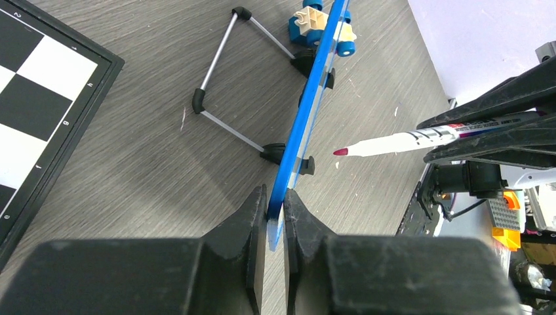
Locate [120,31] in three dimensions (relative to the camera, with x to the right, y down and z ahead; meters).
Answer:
(-0.144, -0.117, 0.256)

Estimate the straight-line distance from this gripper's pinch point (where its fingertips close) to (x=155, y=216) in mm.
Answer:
156

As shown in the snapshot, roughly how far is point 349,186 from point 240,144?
0.205 m

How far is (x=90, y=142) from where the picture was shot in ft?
0.758

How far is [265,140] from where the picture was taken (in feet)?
1.148

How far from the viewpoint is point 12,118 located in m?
0.187

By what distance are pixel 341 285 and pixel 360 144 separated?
11.2cm

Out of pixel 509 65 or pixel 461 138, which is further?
pixel 509 65

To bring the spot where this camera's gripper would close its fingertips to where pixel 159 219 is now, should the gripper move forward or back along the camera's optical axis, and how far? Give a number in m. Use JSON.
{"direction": "forward", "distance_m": 0.108}

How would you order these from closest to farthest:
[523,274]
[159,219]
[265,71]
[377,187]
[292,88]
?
[159,219], [265,71], [292,88], [377,187], [523,274]

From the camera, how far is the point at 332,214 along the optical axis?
1.346ft

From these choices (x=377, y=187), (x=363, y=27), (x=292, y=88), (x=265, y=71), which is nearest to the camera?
(x=265, y=71)

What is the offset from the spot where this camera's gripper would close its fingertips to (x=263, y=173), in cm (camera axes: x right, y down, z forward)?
(-1.4, -0.1, 19.2)

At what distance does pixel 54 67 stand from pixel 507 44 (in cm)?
86.5

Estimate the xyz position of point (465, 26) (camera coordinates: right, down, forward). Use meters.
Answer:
(0.455, -0.322, 0.680)

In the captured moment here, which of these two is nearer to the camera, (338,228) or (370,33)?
(338,228)

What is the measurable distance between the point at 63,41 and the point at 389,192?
0.501m

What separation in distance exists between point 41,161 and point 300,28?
1.063 ft

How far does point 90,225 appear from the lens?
223 millimetres

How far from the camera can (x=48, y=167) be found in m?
0.196

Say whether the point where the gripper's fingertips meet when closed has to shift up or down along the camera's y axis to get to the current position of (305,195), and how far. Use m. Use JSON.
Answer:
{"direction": "down", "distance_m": 0.031}

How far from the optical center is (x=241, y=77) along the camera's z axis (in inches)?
13.30

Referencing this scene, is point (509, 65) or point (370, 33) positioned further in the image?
point (509, 65)

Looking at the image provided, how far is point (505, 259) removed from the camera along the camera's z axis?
92.2cm

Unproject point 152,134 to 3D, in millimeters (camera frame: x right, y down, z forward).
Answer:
(-117, -24, 264)

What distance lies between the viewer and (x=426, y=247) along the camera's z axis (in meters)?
0.034

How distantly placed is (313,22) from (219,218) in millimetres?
284
